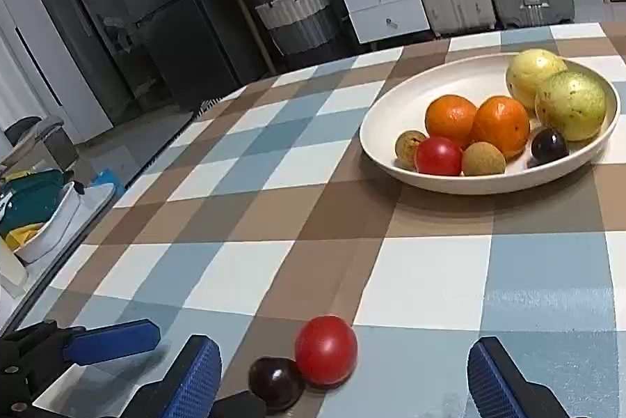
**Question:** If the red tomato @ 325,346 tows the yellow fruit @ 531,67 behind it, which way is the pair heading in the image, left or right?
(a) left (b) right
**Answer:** a

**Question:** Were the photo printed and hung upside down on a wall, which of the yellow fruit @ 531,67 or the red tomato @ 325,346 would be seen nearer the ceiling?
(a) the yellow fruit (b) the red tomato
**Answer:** b

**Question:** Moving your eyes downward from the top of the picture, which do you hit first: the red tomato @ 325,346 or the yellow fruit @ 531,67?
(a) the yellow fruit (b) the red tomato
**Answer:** a

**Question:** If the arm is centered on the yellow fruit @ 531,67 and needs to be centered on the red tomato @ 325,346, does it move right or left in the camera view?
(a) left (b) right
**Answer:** a

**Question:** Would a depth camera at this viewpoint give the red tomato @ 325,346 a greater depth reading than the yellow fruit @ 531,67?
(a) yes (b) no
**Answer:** b

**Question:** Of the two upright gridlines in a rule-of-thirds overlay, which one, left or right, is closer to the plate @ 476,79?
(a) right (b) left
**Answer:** a

